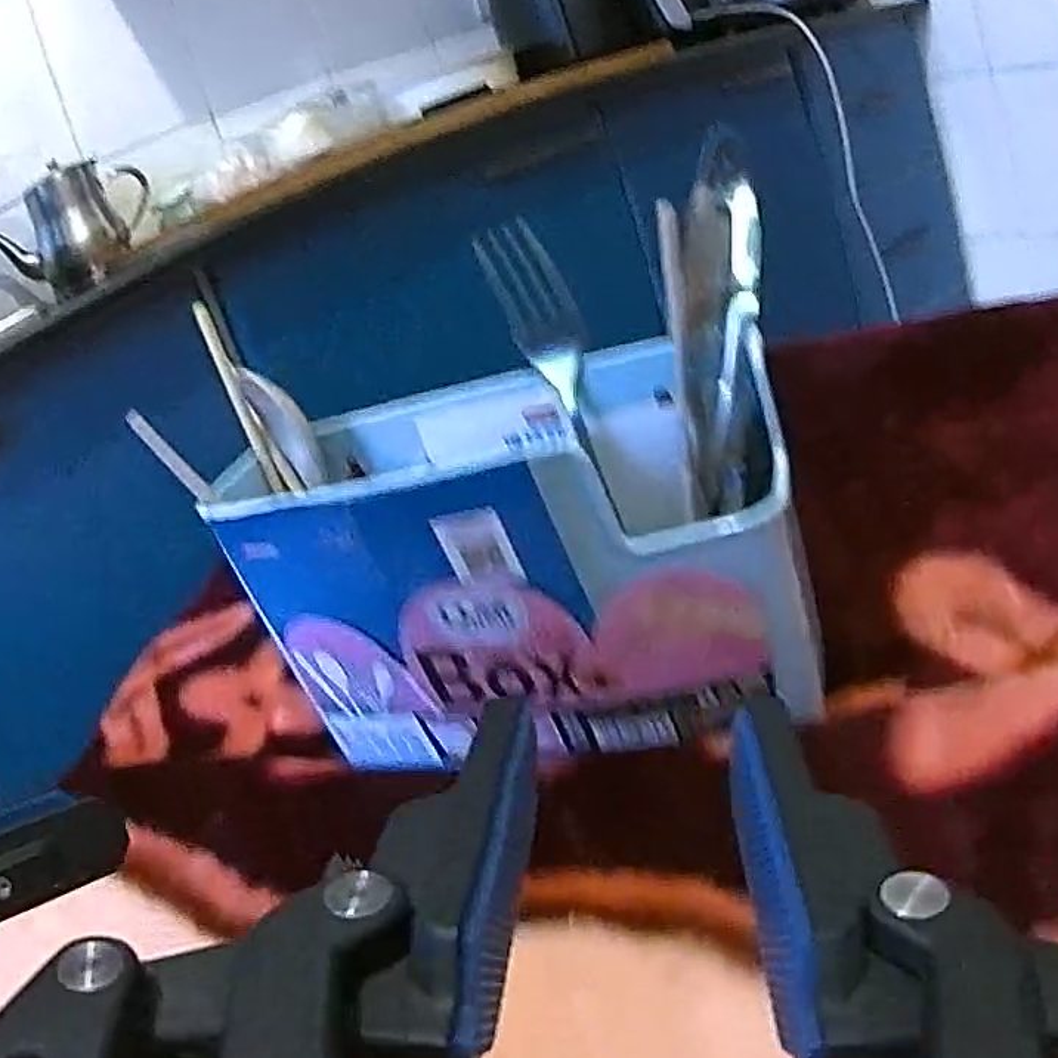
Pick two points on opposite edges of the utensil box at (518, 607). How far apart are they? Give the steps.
Actual size ~ 12.9 cm
Opposite edges: (473, 383), (548, 754)
Size in the image = sqrt((548 - 473)**2 + (754 - 383)**2) = 379 px
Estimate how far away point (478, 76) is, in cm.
107.6
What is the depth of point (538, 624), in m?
0.265
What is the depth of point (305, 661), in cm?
30.1
